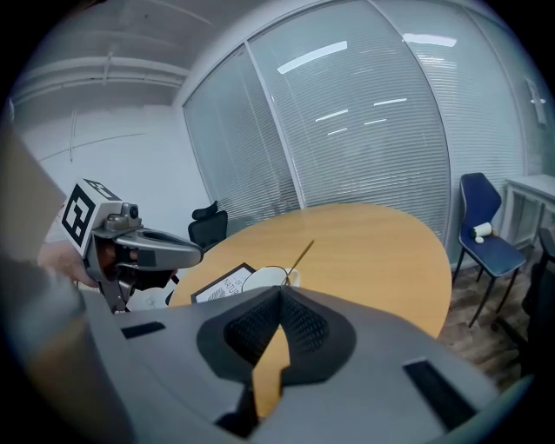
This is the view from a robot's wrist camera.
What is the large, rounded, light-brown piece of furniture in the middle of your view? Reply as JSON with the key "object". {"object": "table"}
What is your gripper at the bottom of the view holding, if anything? It doesn't appear to be holding anything.
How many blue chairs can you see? I can see one blue chair.
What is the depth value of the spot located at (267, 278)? 21 cm.
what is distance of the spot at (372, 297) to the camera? 19 cm.
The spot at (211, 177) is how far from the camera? 130 cm.
